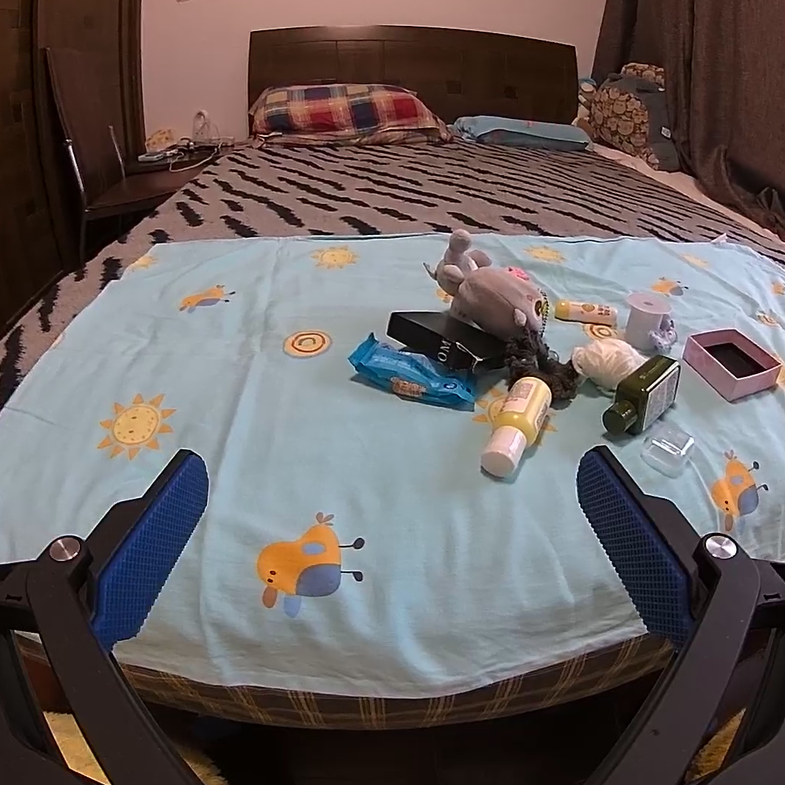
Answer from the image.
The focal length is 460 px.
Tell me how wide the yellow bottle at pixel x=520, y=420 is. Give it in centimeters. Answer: Roughly 3 cm
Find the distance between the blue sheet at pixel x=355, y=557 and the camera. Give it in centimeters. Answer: Roughly 22 cm
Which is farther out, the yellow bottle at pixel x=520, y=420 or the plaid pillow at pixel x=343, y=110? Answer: The plaid pillow
